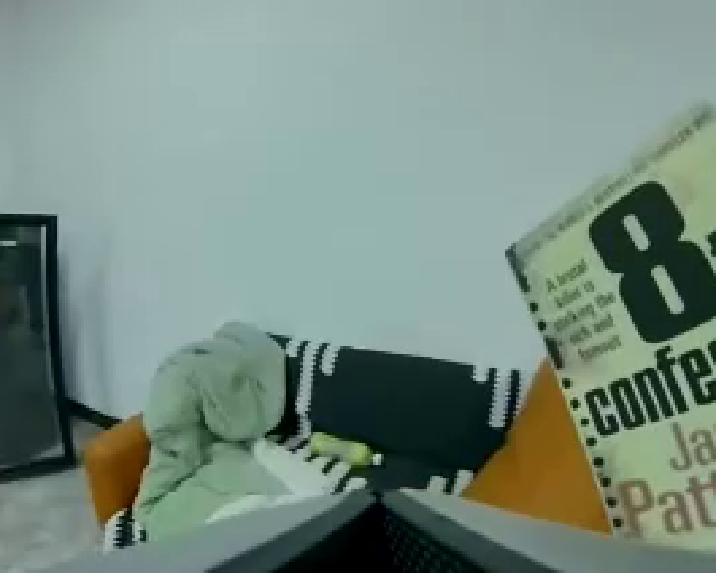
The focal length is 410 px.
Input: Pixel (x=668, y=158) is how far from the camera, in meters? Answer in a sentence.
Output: Seen from the camera, pixel (x=668, y=158) lies at a depth of 0.187 meters.
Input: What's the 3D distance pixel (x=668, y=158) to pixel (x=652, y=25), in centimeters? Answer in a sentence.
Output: In the real scene, pixel (x=668, y=158) and pixel (x=652, y=25) are separated by 122.1 centimeters, point to point.
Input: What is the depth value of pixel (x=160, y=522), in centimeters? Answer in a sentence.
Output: Looking through the camera, pixel (x=160, y=522) is about 78.7 centimeters away.
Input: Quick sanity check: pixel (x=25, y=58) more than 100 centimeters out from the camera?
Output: Yep.
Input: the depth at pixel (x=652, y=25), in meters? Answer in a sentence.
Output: From where the picture was taken, pixel (x=652, y=25) is about 0.916 meters away.
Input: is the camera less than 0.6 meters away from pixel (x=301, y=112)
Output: Nope.
